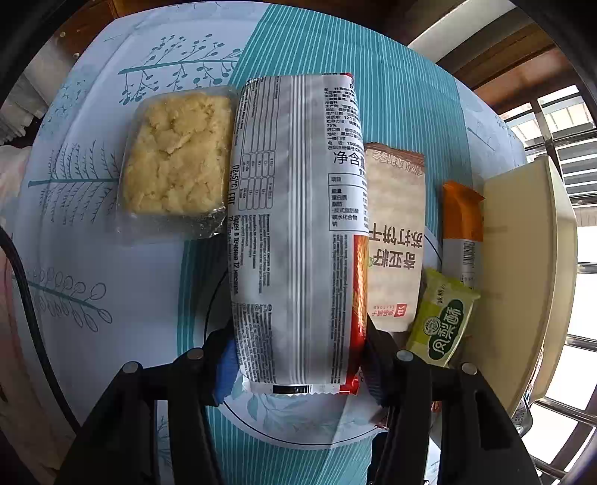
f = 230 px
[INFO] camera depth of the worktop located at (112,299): 11.3 centimetres
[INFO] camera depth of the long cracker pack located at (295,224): 8.6 centimetres
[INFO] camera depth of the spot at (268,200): 8.8 centimetres
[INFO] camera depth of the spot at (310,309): 8.6 centimetres
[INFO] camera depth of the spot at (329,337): 8.6 centimetres
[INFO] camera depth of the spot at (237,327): 9.1 centimetres
